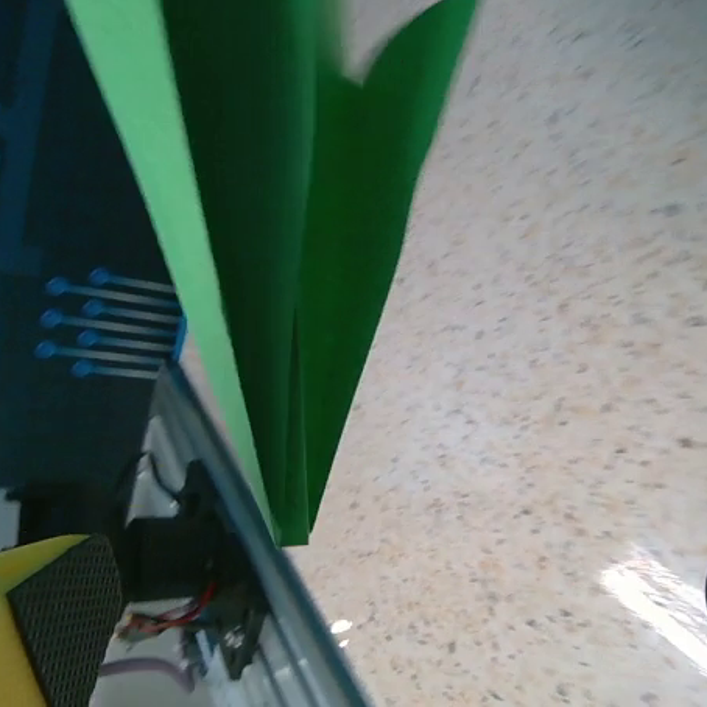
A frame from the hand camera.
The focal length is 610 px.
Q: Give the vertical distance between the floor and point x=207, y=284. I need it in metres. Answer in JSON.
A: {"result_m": 0.153}
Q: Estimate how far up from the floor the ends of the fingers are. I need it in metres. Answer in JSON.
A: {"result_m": 0.119}
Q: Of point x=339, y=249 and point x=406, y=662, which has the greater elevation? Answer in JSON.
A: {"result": "point x=339, y=249"}
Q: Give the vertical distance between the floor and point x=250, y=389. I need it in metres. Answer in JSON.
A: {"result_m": 0.145}
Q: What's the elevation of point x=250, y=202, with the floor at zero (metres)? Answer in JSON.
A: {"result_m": 0.150}
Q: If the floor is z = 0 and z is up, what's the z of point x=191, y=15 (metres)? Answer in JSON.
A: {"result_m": 0.162}
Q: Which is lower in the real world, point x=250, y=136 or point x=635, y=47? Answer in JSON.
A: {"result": "point x=635, y=47"}
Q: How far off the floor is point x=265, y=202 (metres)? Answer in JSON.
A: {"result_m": 0.148}
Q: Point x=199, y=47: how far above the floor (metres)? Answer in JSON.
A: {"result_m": 0.161}
